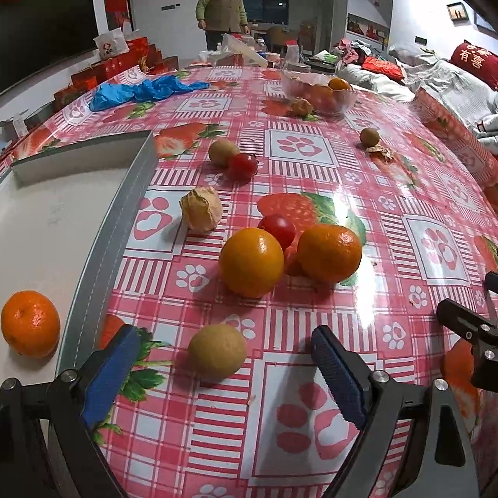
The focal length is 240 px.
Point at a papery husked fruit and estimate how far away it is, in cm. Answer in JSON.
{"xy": [201, 208], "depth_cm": 14.0}
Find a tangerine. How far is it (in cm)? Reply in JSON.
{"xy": [30, 324], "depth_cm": 8.9}
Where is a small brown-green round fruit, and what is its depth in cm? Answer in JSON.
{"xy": [218, 352], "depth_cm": 9.6}
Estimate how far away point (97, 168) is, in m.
0.205
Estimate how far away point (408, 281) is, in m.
0.132
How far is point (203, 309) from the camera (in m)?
0.129
